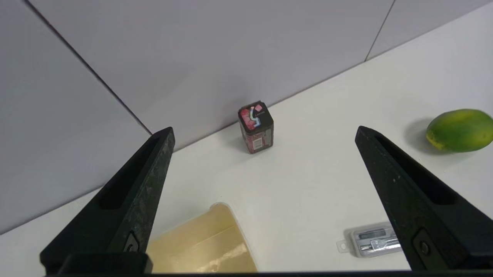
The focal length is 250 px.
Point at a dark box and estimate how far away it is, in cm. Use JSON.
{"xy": [254, 114], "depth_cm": 34.7}
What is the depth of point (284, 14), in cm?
28.8
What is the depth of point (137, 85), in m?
0.276
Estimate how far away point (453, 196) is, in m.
0.075
